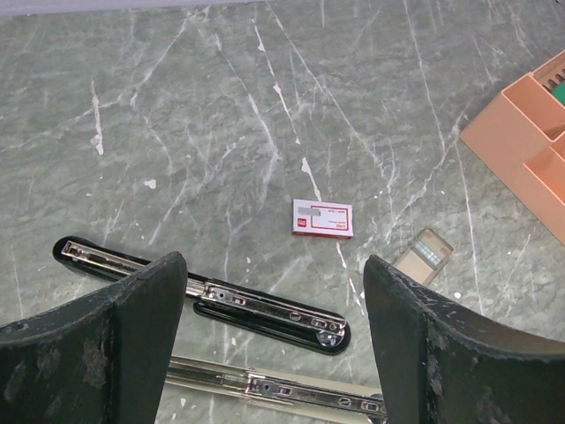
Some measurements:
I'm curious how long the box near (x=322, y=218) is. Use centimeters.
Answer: Looks like 6.6 centimetres.
